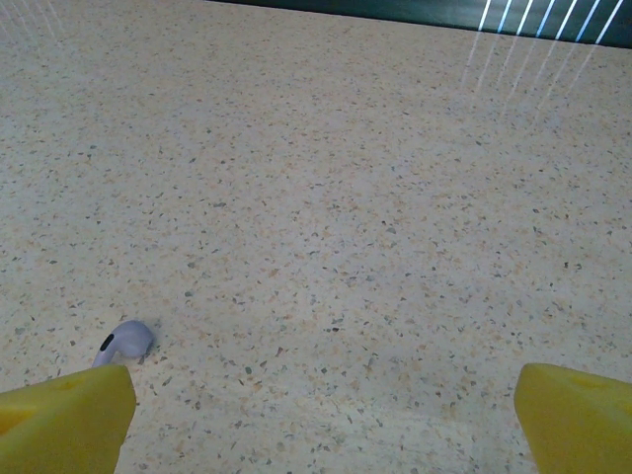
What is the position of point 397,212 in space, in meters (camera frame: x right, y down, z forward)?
(0.047, -0.017, 0.228)

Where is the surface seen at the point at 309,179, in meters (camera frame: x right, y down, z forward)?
(-0.005, -0.039, 0.245)

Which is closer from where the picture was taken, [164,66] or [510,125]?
[510,125]

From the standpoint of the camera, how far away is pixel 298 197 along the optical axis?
0.235m

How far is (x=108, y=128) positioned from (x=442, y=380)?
271 mm

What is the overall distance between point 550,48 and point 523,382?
0.385 metres

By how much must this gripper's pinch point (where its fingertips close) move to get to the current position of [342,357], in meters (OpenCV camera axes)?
(0.010, 0.018, 0.080)

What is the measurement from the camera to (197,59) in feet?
1.109

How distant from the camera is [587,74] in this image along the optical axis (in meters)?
0.333

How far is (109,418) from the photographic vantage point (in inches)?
3.31

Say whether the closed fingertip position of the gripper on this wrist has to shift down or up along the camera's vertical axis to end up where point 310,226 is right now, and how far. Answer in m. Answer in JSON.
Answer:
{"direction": "up", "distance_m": 0.043}

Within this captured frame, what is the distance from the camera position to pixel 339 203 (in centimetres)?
23.2

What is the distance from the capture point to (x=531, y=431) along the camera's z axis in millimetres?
87

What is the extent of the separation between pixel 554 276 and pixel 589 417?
0.154m

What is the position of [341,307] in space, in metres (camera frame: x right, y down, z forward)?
(0.012, 0.032, 0.189)

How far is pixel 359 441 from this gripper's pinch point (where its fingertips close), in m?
0.076

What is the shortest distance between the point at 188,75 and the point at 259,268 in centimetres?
20.8

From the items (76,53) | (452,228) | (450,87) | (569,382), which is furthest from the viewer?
(76,53)

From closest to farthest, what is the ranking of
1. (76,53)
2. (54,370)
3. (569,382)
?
(569,382), (54,370), (76,53)

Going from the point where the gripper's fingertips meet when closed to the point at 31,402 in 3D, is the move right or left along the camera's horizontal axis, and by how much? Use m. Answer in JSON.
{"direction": "left", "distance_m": 0.055}

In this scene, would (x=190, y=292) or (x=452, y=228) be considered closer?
(x=190, y=292)

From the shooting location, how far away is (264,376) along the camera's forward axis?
0.167 m

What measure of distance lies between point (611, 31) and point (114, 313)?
1.562 feet

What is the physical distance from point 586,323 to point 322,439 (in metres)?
0.138

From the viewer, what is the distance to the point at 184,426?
155 millimetres

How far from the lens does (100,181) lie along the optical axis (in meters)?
0.241

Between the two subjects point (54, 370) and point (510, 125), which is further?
point (510, 125)
